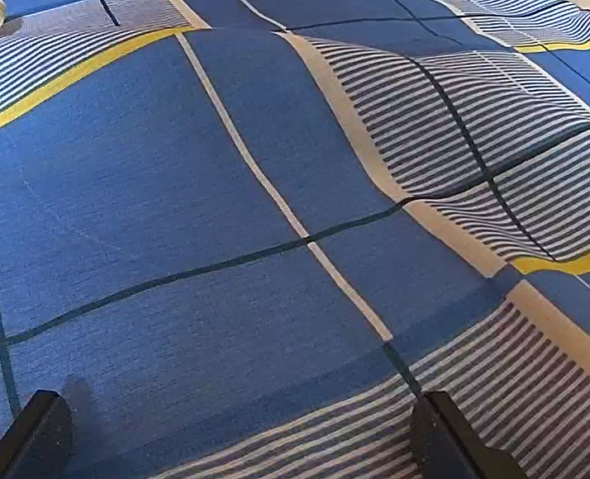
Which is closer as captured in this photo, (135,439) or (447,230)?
(135,439)

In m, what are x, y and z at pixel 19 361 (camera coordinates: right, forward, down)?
(-0.072, 0.117, 0.032)

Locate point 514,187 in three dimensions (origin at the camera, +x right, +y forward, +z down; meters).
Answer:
(0.082, 0.177, -0.019)

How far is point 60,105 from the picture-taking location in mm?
181

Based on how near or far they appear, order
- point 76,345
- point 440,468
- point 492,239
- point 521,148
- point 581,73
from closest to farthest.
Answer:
point 440,468 → point 76,345 → point 492,239 → point 521,148 → point 581,73

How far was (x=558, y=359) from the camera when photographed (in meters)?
0.119

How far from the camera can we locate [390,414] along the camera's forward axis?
0.118 m

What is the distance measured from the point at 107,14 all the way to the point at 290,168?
0.183 m

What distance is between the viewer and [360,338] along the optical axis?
0.434 feet

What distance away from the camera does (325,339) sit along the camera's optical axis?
13.1 centimetres

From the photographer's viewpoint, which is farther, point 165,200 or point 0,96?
point 0,96

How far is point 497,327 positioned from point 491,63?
7.24 inches

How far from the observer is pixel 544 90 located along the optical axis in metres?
0.244

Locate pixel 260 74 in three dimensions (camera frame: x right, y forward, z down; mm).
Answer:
(-12, 186, -63)

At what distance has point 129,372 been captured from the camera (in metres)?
0.119

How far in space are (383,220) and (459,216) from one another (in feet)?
0.089

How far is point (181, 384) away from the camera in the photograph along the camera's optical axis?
4.65 inches

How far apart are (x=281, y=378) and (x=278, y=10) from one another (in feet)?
0.770

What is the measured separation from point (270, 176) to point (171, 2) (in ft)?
0.586

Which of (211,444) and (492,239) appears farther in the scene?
(492,239)

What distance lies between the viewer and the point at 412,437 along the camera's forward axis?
11.0 cm

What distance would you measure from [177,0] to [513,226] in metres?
0.237

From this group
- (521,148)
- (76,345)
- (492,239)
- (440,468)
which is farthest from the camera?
(521,148)
